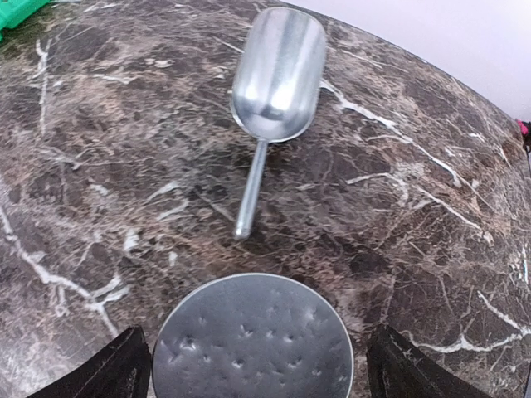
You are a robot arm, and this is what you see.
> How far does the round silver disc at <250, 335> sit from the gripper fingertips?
~7 mm
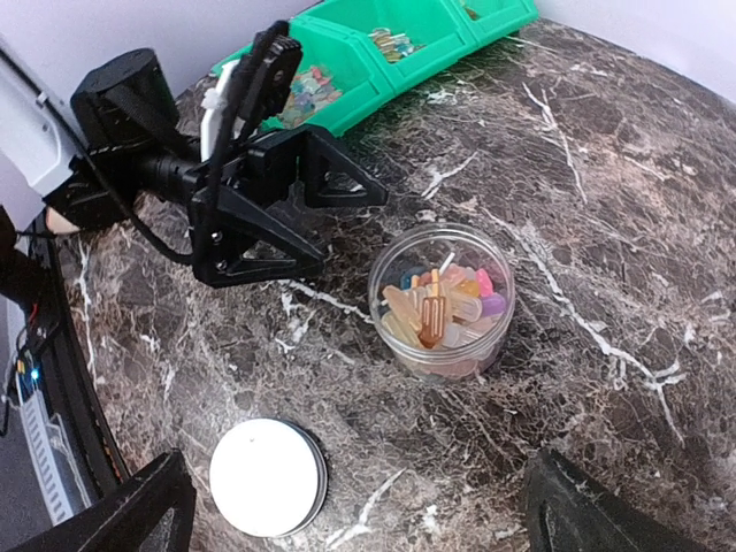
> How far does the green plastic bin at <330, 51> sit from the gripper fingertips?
~410 mm
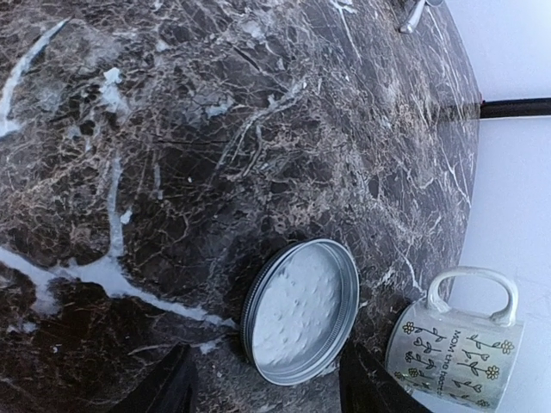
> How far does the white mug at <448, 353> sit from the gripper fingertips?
~187 mm
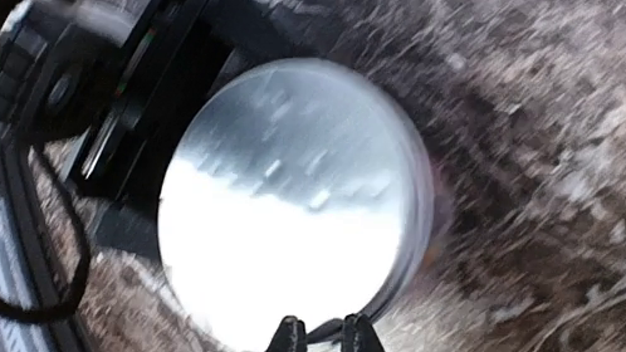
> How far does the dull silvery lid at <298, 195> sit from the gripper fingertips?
~36 mm
